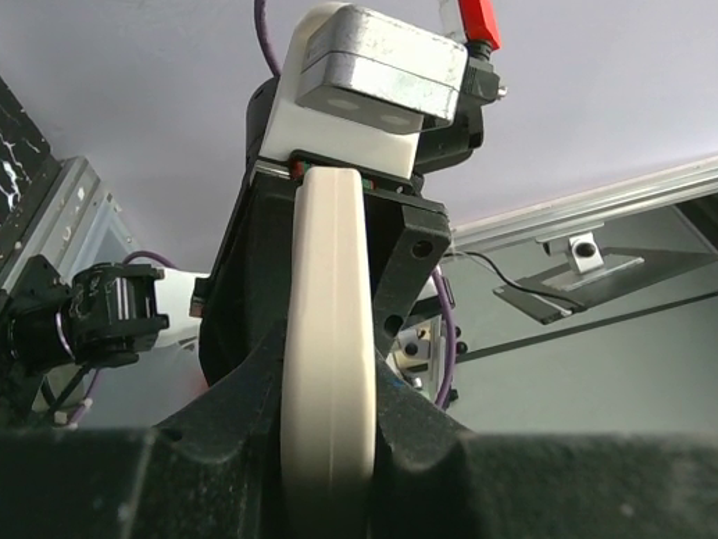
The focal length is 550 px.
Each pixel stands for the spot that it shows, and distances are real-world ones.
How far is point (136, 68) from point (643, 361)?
116.29 inches

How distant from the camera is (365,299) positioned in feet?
0.291

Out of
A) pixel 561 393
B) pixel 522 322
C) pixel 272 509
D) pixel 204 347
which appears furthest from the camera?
pixel 522 322

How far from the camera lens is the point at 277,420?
0.273 feet

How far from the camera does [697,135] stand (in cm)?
76.3

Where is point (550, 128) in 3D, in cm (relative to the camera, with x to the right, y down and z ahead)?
(25.2, -18.6, 73.0)

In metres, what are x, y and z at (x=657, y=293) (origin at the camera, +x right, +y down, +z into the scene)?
(1.682, 0.137, 3.147)

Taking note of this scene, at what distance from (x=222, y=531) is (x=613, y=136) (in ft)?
2.653

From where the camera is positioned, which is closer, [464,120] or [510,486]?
[510,486]

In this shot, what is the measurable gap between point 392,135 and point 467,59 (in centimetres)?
3.9

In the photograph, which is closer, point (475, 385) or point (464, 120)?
point (464, 120)

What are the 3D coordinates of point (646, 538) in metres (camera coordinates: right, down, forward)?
(0.016, 0.015, 0.031)

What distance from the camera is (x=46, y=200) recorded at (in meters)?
0.610

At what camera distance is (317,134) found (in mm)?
190

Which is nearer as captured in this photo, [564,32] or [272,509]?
[272,509]

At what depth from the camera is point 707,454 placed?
34 millimetres

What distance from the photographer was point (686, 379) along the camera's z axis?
2.788m

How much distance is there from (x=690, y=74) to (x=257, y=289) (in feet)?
2.361

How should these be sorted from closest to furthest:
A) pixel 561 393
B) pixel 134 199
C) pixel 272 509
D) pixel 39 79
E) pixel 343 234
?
pixel 272 509
pixel 343 234
pixel 39 79
pixel 134 199
pixel 561 393

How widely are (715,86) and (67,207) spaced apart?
0.826m

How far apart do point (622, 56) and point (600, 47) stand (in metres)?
0.033

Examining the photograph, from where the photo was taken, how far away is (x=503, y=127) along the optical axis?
2.360 feet

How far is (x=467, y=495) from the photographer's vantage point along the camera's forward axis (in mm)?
32
